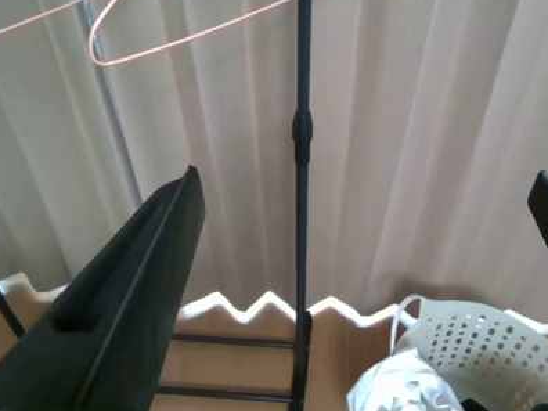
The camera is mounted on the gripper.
Judging from the image, how far is the surface at (11, 54) from the surface at (500, 29)? Round it.
Answer:
93 cm.
Judging from the image, how far is the surface at (363, 64) from the surface at (428, 17)? Round it.
Answer:
16 cm.
Judging from the image, how far is the surface at (253, 256) from the surface at (122, 76)? Round it.
Answer:
60 cm.
Depth-wise, which is further back, the surface at (122, 76) or the surface at (253, 256)?
Answer:
The surface at (253, 256).
The surface at (500, 29) or the surface at (68, 46), farther from camera?
Answer:
The surface at (68, 46).
